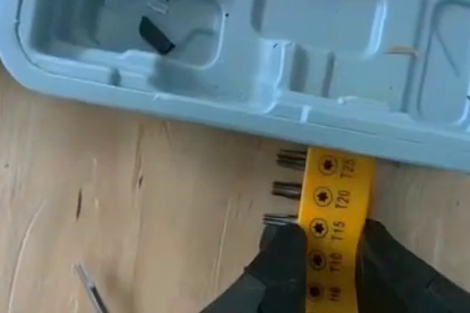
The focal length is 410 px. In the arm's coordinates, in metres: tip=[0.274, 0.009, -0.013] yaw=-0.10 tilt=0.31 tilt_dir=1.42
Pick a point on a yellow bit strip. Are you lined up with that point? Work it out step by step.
Yellow bit strip: pixel (330, 250)
Spot straight below the gripper: (325, 238)
Gap right in the picture ≈ 0.000 m
Gap up in the picture ≈ 0.000 m
Picture right, in the arm's axes = (cos(yaw), sin(yaw)) = (cos(-0.10), sin(-0.10)) = (0.995, -0.100)
Picture up, in the arm's axes = (-sin(yaw), cos(yaw)) = (0.100, 0.995)
Move = gap right × picture right + gap up × picture up = 0.000 × (0.995, -0.100) + 0.000 × (0.100, 0.995) = (0.000, 0.000) m
Target = tip + move = (0.274, 0.009) + (0.000, 0.000) = (0.274, 0.009) m
Distance to move = √(0.000² + 0.000²) = 0.000 m
Lined up (within 0.02 m)? 0.000 < 0.02, so yes
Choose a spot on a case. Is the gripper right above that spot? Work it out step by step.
Case: pixel (298, 40)
Spot straight below the gripper: (325, 238)
Gap right in the picture ≈ -0.007 m
Gap up in the picture ≈ 0.051 m
Picture right, in the arm's axes = (cos(yaw), sin(yaw)) = (cos(-0.10), sin(-0.10)) = (0.995, -0.100)
Picture up, in the arm's axes = (-sin(yaw), cos(yaw)) = (0.100, 0.995)
Move = gap right × picture right + gap up × picture up = -0.007 × (0.995, -0.100) + 0.051 × (0.100, 0.995) = (-0.002, 0.051) m
Target = tip + move = (0.274, 0.009) + (-0.002, 0.051) = (0.272, 0.060) m
Distance to move = √((-0.002)² + 0.051²) = 0.051 m
Lined up (within 0.02 m)? 0.051 ≥ 0.02, so no
